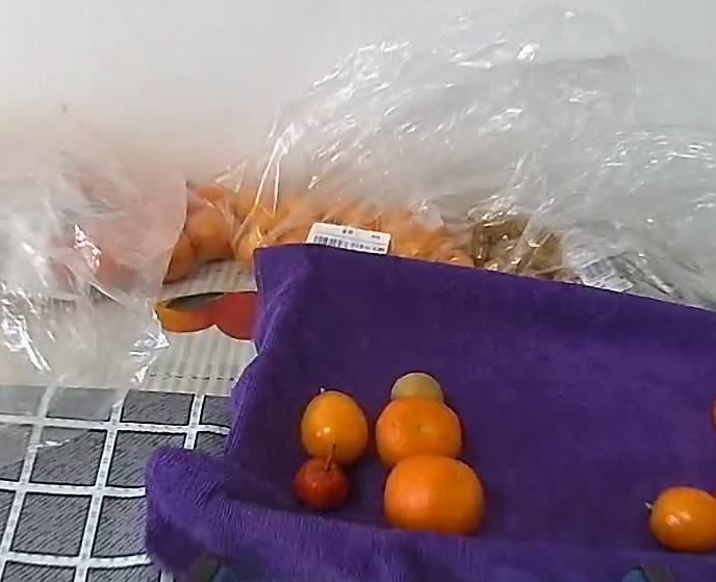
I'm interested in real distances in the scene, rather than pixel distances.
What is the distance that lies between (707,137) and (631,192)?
3.00 inches

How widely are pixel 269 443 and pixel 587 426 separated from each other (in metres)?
0.173

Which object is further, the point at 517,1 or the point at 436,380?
the point at 517,1

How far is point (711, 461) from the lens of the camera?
30.9 centimetres

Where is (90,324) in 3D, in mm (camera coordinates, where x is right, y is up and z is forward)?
(-152, -14, 341)

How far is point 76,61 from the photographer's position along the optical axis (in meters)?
0.463

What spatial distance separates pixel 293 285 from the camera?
1.210ft

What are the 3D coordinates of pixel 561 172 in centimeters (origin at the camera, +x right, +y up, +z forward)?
(14.9, 9.3, 46.0)

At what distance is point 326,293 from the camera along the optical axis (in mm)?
379

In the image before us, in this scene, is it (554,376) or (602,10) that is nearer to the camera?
(554,376)

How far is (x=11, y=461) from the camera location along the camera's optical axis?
28.4cm

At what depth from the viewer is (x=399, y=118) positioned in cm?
45.1

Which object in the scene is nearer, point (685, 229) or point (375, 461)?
point (375, 461)

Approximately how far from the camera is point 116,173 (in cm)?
42.8

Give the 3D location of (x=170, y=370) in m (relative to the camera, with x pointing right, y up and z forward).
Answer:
(-0.110, -0.043, 0.361)

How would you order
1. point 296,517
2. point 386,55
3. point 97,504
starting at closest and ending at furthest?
point 296,517
point 97,504
point 386,55

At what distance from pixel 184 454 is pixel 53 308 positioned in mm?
155

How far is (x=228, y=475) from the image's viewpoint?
9.56 inches

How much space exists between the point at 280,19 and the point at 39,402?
0.317m

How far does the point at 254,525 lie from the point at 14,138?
1.422 ft

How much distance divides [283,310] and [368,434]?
8.4 cm

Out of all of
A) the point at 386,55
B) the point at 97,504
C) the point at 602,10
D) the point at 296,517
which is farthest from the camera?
the point at 602,10

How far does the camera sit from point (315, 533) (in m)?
0.228
